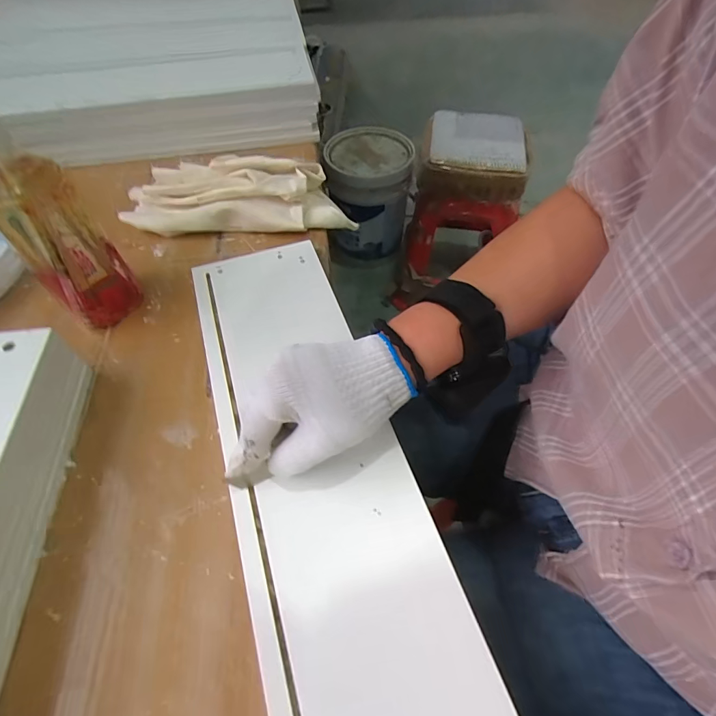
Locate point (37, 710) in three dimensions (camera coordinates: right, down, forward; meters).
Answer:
(-0.185, 0.204, 0.244)

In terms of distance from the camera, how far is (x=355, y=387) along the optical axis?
0.263 meters

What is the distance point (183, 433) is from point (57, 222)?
0.191 metres

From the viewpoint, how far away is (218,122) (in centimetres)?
57.3

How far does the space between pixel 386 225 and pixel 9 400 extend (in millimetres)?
1430

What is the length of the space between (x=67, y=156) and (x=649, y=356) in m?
0.702

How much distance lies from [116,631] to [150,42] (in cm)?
85.3

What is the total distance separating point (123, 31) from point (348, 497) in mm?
821

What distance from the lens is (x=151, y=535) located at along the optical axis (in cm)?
29.8

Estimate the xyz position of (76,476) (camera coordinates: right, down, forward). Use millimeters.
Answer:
(-219, 92, 329)

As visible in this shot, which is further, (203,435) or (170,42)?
(170,42)

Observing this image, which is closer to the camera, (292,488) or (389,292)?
(292,488)

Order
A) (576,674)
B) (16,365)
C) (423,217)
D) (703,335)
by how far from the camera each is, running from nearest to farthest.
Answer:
(703,335)
(576,674)
(16,365)
(423,217)

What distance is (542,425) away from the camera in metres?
0.312

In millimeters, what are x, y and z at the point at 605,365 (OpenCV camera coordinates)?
(131, 4, 223)

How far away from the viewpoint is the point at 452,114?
1259 millimetres

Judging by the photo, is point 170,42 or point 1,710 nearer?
point 1,710

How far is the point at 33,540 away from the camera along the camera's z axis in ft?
0.986

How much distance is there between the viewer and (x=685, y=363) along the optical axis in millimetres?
177

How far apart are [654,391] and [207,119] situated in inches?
23.81

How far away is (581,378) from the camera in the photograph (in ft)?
0.845

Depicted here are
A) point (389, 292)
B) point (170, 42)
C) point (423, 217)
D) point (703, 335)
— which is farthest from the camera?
point (389, 292)

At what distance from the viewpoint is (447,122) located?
124.8 centimetres
